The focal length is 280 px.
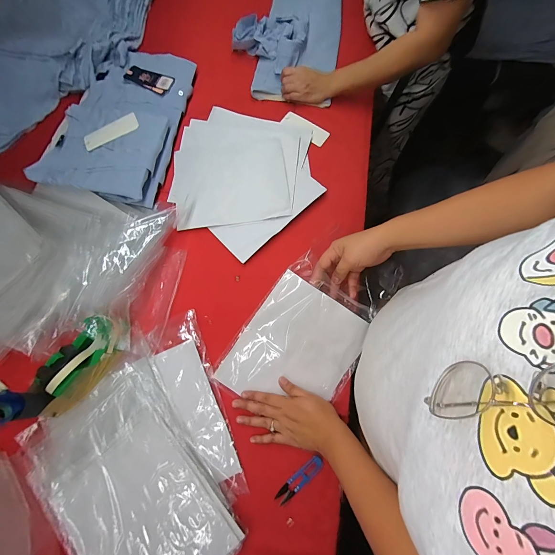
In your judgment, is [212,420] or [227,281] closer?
[212,420]

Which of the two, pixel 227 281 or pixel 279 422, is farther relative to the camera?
pixel 227 281

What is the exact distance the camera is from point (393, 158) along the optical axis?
1.15 meters

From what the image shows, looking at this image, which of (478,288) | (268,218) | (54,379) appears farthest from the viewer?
(268,218)

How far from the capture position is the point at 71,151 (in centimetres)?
62.5

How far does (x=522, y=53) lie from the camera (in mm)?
942

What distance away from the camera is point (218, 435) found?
0.53 metres

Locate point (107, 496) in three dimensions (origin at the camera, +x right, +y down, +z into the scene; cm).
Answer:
(-29.4, 37.8, 49.0)

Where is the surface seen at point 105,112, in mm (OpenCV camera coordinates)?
(-394, -377, 650)

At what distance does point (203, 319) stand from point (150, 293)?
129mm

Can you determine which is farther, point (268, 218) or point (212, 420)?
point (268, 218)

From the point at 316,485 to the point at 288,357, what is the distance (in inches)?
8.84

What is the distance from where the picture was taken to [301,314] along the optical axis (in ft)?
1.73

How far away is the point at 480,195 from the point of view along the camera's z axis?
38.8 cm

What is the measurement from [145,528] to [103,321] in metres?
0.36

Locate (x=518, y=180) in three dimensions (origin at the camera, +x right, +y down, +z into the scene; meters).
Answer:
(0.307, -0.123, 0.361)

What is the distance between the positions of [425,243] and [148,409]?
55.9 cm

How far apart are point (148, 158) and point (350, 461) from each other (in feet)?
2.21

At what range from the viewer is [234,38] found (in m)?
0.74

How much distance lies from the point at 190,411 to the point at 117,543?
0.23 m

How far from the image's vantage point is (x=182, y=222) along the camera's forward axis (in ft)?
2.06

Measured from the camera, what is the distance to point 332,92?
2.284 feet

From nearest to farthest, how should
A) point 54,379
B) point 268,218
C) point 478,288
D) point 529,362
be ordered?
point 529,362
point 478,288
point 54,379
point 268,218
